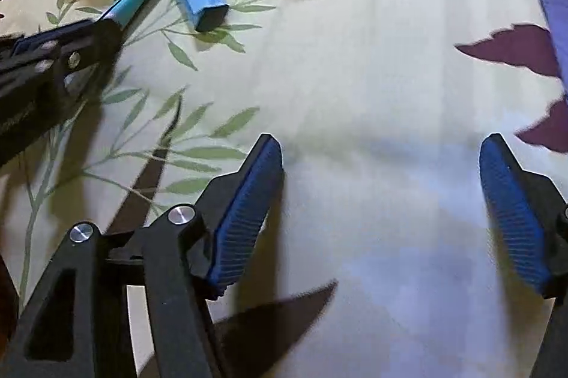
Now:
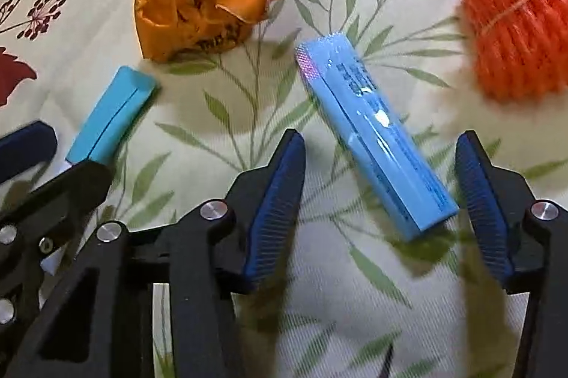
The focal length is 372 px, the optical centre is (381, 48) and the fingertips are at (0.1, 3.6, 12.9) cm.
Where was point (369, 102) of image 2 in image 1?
out of view
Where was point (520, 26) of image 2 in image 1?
out of view
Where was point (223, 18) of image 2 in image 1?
out of view
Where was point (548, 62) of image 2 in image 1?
out of view
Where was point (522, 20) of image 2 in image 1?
out of view
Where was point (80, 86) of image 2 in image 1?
[34, 10]
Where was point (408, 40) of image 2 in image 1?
out of view
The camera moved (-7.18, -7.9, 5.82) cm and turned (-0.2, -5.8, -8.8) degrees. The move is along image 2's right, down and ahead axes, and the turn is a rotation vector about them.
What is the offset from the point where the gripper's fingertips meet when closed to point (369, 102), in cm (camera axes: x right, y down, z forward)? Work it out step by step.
In image 1: out of view, so can't triangulate
Estimated depth ≈ 12.9 cm
Right of the camera = (x - centre x) · depth / focal length = (369 - 381) · 12.9 / 372 = -0.4 cm
Down from the camera = (y - centre y) · depth / focal length = (102 - 48) · 12.9 / 372 = 1.9 cm
Offset = (right, down, depth) - fingertips = (-0.4, 1.9, 12.9) - (0.1, 3.6, 12.9) = (-0.5, -1.7, 0.0) cm
Would closing now pinch that exact spot? maybe
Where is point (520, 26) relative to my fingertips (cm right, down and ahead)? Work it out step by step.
In image 1: out of view, so can't triangulate
Estimated depth ≈ 11.8 cm
Right of the camera ≈ 4.6 cm
Down from the camera ≈ -0.8 cm
Offset = (right, down, depth) - fingertips = (4.6, -0.8, 11.8) - (0.1, 3.6, 12.9) = (4.5, -4.4, -1.1) cm
Would closing now pinch that exact spot? no
